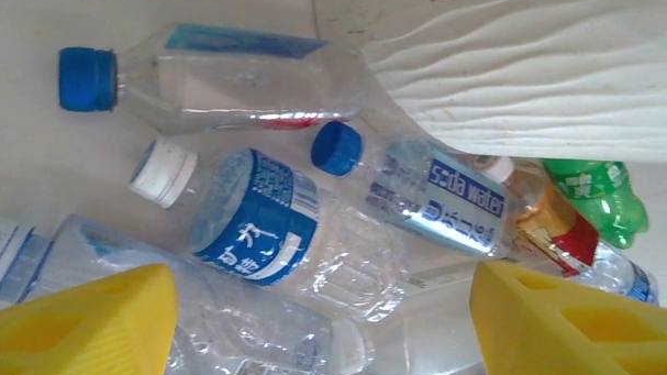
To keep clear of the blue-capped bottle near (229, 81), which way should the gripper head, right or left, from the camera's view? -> right
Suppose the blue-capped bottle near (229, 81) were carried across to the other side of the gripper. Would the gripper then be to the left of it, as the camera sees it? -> yes
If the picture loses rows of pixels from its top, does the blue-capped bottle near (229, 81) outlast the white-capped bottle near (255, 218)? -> no
